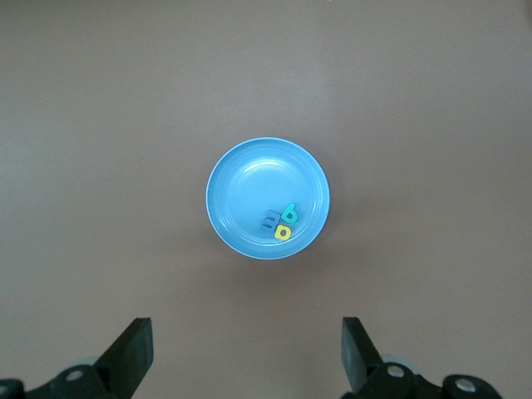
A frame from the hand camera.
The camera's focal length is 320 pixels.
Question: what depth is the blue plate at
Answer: Approx. 53.1 centimeters

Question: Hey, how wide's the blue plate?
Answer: Approx. 19.6 centimeters

